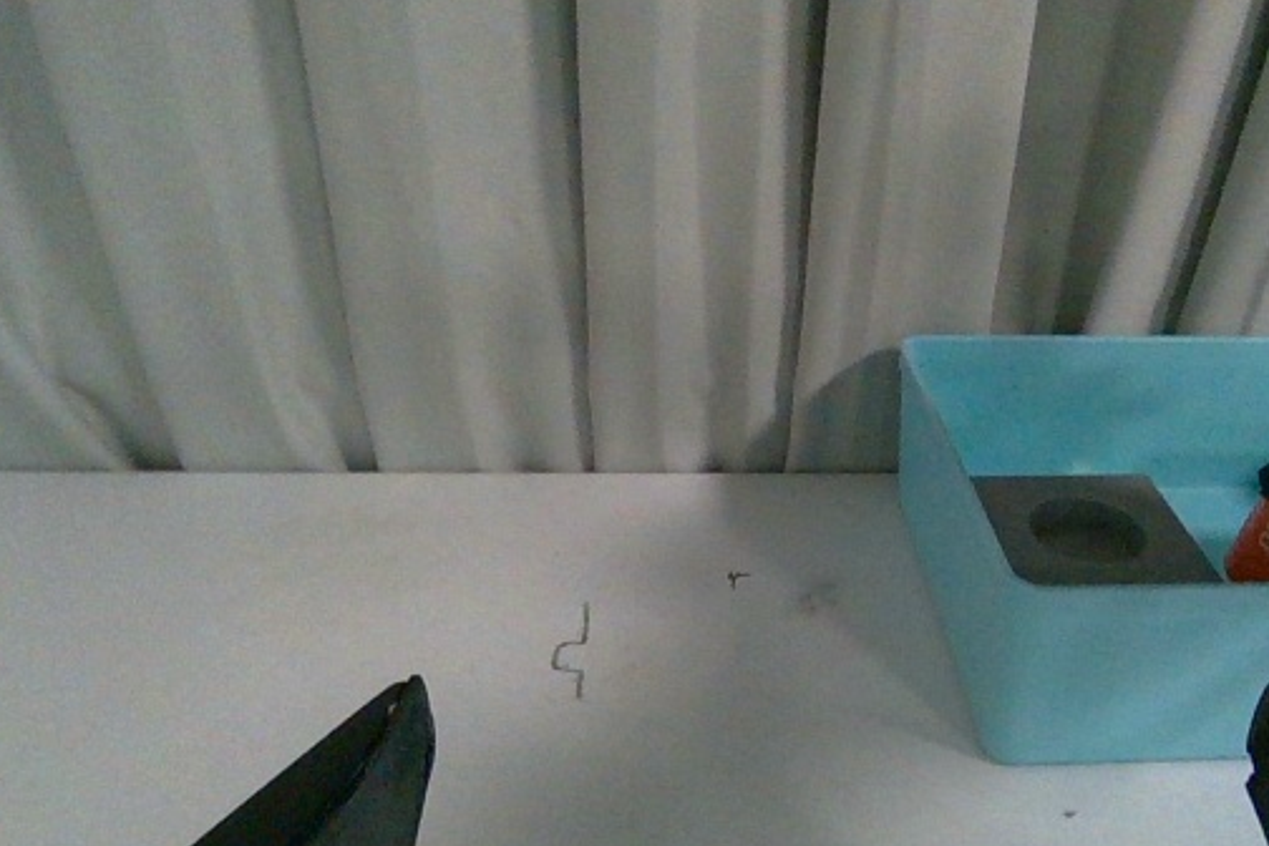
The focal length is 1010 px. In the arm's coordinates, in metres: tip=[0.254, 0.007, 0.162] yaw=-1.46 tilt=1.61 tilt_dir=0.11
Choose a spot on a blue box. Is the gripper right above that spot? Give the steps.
Blue box: at (1134, 668)
Spot straight below the gripper: below the image
Offset right in the image: about 0.160 m
Offset up in the image: about 0.236 m
Image right, in the arm's axes = (cos(yaw), sin(yaw)) = (cos(-1.46), sin(-1.46)) = (0.111, -0.994)
Image up, in the arm's axes = (-sin(yaw), cos(yaw)) = (0.994, 0.111)
Move = offset right * image right + offset up * image up = 0.160 * (0.111, -0.994) + 0.236 * (0.994, 0.111) = (0.252, -0.133) m
Goal = tip + move = (0.254, 0.007) + (0.252, -0.133) = (0.506, -0.126) m
Length of the move = sqrt(0.252^2 + (-0.133)^2) = 0.285 m
Lined up (within 0.02 m)? 0.285 >= 0.02, so no
